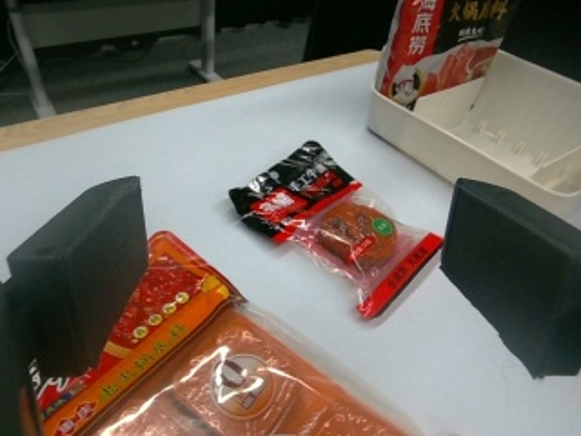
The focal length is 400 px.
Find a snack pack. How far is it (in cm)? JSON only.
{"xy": [302, 204], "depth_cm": 33.6}
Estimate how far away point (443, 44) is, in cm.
39.6
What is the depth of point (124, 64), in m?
1.975
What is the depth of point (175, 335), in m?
0.237
